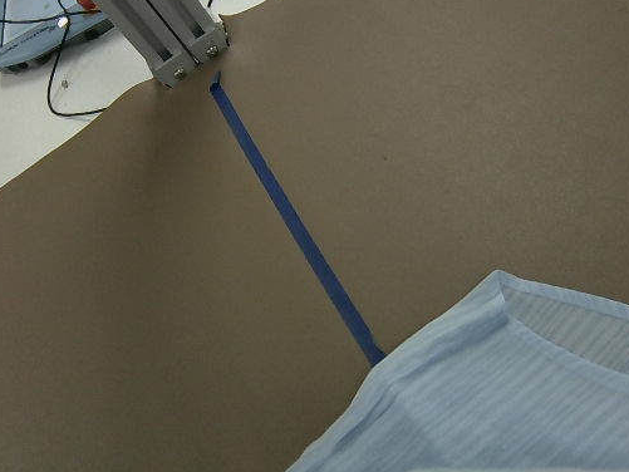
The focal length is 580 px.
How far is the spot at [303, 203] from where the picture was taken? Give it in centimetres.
That's 39.0cm.
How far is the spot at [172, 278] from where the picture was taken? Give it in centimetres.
That's 40.4cm.
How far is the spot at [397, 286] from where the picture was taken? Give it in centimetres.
That's 33.6cm.
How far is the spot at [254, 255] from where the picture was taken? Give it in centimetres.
That's 38.6cm.
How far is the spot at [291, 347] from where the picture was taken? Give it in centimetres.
That's 34.6cm.
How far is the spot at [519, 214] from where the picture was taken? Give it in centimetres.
That's 32.7cm.
